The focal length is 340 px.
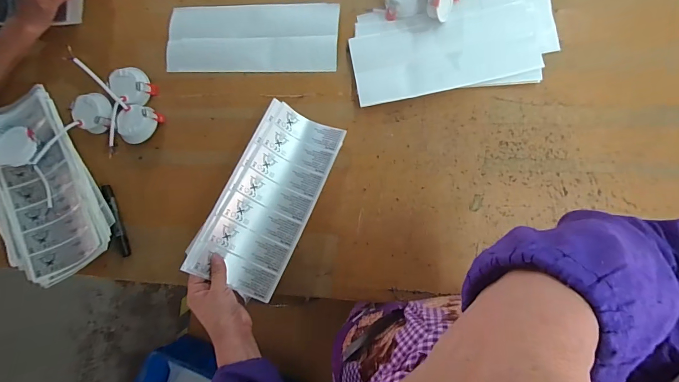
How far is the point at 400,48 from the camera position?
565mm

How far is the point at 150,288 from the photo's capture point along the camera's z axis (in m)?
1.378

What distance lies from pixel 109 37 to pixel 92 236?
14.60 inches

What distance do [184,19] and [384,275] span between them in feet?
1.898

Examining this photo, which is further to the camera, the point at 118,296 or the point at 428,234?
the point at 118,296

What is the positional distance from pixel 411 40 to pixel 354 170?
240mm

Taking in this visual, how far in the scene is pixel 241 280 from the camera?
51.3 centimetres

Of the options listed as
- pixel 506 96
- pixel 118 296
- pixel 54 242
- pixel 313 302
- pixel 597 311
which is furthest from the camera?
pixel 118 296

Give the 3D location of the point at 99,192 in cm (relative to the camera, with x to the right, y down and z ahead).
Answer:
(-42.0, 0.3, 61.1)

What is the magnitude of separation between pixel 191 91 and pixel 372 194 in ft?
1.238

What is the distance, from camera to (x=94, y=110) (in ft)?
1.978

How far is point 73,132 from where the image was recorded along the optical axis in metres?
0.627

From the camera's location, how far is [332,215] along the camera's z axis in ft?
1.841

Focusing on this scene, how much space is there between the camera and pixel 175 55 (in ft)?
2.063

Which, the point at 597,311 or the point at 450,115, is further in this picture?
the point at 450,115

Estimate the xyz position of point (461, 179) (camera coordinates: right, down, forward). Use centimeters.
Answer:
(20.0, -1.9, 54.2)

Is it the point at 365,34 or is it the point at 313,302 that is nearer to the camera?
the point at 365,34

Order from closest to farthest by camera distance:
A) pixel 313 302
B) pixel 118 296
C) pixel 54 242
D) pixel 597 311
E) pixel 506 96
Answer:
pixel 597 311 < pixel 506 96 < pixel 54 242 < pixel 313 302 < pixel 118 296

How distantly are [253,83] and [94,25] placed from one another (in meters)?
0.329

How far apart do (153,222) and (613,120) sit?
0.774 meters

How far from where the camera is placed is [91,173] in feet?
2.005

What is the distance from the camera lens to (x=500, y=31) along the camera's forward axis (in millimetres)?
541

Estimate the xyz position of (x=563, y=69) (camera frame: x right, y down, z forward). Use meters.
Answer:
(0.365, -0.197, 0.533)
